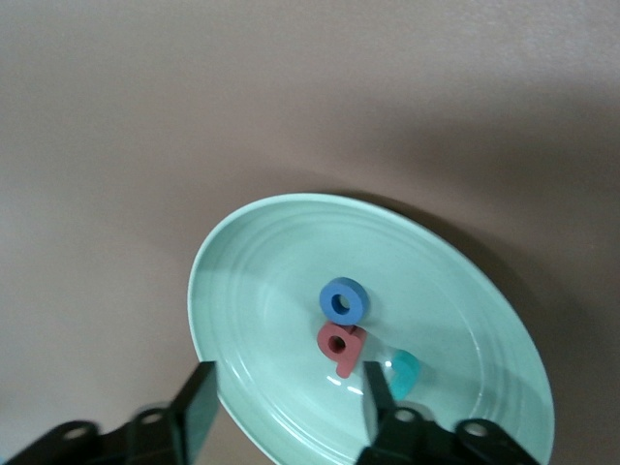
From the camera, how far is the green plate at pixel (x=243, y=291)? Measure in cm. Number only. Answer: 22.1
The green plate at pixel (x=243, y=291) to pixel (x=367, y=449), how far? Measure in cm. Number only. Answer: 14.3
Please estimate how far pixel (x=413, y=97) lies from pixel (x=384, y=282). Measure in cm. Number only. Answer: 8.3
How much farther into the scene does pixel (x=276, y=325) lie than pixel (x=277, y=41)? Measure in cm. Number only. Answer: 5.5
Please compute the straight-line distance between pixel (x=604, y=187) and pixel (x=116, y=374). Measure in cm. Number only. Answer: 40.7
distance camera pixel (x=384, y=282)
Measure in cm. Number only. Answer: 17.9
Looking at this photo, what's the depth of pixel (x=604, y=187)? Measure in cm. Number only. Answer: 13.1
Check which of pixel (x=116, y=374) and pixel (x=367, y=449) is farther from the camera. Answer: pixel (x=116, y=374)
